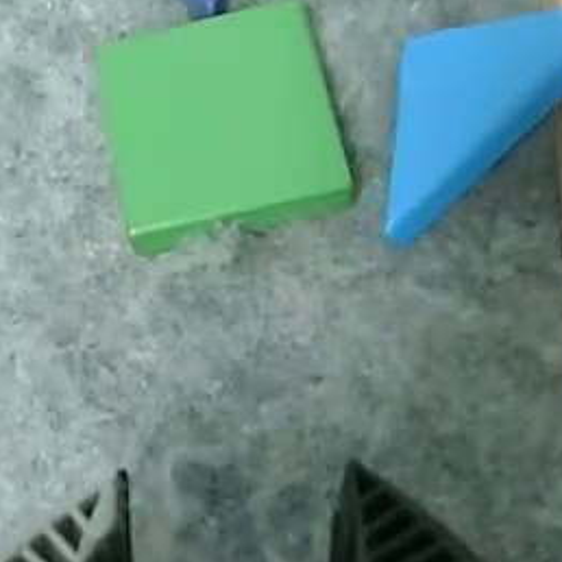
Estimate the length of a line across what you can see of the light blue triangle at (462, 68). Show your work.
Real span ≈ 2.2 cm
Endpoints: (429, 33), (524, 135)
Apparent span = sqrt((524 - 429)^2 + (135 - 33)^2) = 139 px
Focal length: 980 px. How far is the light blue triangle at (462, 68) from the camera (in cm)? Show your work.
Depth = focal length * real span / apparent span = 980 * 2.2 / 139 = 15.5 cm
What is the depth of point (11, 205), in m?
0.165
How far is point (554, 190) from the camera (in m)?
0.157
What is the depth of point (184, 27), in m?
0.159
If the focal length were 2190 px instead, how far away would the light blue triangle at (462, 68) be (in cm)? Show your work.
Depth = focal length * real span / apparent span = 2190 * 2.2 / 139 = 34.7 cm
